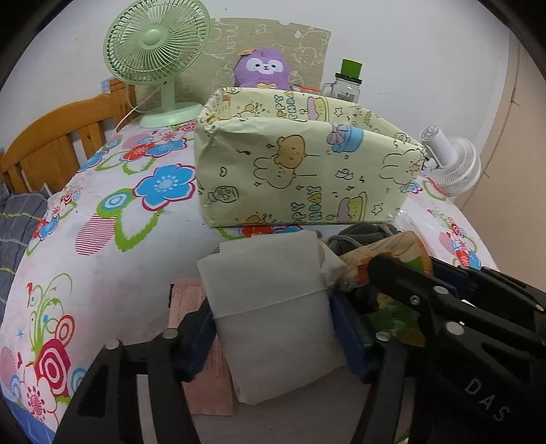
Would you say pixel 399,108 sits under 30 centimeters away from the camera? no
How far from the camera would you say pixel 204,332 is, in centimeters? Roughly 7.9 centimeters.
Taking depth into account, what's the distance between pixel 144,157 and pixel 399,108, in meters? roughly 0.821 meters
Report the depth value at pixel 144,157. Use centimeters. Its depth is about 26.6 centimeters.
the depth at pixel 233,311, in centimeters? It's 9.1 centimeters away.
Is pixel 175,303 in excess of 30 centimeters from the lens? no
